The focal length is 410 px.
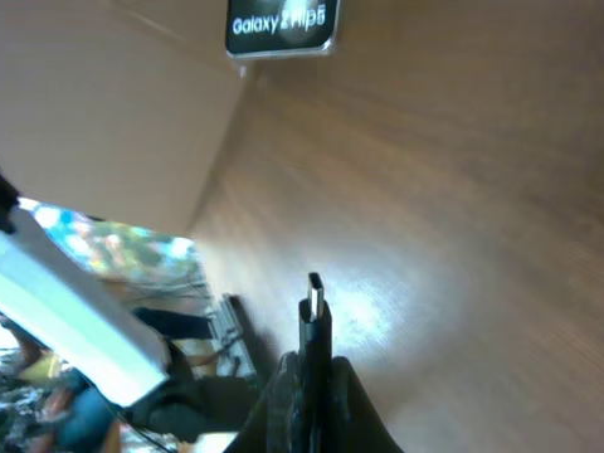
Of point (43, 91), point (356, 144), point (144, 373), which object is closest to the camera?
point (144, 373)

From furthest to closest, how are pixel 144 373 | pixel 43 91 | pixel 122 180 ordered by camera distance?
pixel 122 180 → pixel 43 91 → pixel 144 373

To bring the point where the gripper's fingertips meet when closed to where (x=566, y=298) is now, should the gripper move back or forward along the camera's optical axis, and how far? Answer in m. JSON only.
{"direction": "forward", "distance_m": 0.154}

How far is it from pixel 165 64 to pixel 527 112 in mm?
709

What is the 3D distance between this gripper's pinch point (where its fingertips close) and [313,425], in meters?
0.015

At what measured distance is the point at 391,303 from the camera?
37.4 cm

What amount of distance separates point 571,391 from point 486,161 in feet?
0.577

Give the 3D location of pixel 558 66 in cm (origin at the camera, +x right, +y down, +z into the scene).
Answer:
(18.9, -11.9, 28.9)

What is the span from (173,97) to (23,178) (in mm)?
320

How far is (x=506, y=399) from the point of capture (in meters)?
0.267

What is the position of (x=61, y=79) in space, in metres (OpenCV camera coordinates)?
(-0.436, -0.266, 0.760)

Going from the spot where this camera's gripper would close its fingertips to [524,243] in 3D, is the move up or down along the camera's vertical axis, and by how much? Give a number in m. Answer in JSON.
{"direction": "up", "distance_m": 0.023}

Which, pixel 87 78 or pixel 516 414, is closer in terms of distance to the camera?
pixel 516 414

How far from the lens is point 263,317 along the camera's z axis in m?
0.571

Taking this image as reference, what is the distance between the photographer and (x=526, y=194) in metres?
0.287

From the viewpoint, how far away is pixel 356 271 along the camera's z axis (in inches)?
16.79

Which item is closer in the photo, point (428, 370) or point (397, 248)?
point (428, 370)

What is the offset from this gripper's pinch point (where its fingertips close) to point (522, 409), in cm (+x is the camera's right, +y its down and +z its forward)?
(13.8, 8.4, 16.1)

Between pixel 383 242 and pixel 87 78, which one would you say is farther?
pixel 87 78

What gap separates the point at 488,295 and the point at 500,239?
42 millimetres

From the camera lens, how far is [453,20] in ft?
1.284

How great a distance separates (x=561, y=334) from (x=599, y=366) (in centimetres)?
2.6

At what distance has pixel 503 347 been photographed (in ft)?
0.906

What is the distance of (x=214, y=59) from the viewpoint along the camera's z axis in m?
0.835

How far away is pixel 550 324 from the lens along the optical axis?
253mm

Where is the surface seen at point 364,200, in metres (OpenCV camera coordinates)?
(0.069, -0.028, 0.443)

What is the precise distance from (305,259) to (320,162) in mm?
129
